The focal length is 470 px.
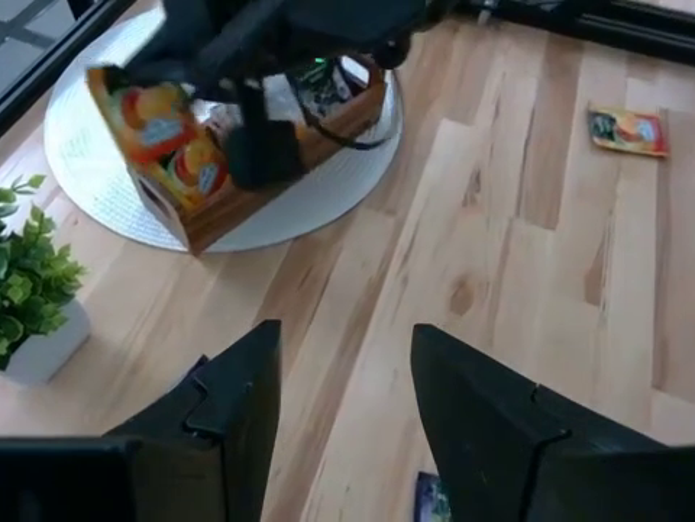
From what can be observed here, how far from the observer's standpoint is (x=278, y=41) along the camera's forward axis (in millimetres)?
243

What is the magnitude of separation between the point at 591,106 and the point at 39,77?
1.976 ft

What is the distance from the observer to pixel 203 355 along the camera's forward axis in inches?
14.06

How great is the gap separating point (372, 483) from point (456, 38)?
0.513 meters

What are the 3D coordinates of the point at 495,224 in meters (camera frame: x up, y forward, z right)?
(0.035, 0.451, 0.138)

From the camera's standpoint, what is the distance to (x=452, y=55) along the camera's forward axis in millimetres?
568

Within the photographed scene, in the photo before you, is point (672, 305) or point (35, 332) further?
point (672, 305)

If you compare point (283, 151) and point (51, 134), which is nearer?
point (283, 151)

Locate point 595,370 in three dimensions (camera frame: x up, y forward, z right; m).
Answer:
(-0.087, 0.386, 0.197)

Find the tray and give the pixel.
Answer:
(238, 196)

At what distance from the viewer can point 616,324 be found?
40.9 centimetres

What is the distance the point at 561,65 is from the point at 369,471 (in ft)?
1.669

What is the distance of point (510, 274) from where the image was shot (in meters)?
0.424

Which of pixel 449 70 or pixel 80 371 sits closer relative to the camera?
pixel 80 371

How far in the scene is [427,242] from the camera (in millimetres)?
432

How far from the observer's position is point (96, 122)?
0.466 meters

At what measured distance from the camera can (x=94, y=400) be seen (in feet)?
1.102

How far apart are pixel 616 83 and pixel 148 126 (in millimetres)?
522
